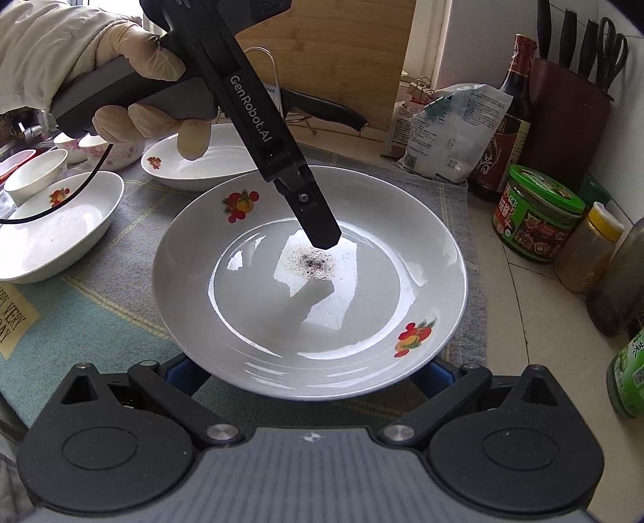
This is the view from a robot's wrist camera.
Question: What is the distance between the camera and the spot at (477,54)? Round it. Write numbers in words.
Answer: Thirty-one centimetres.

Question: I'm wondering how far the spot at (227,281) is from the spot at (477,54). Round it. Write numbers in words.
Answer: Forty-eight centimetres.

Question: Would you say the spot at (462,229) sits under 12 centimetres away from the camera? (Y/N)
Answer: N.

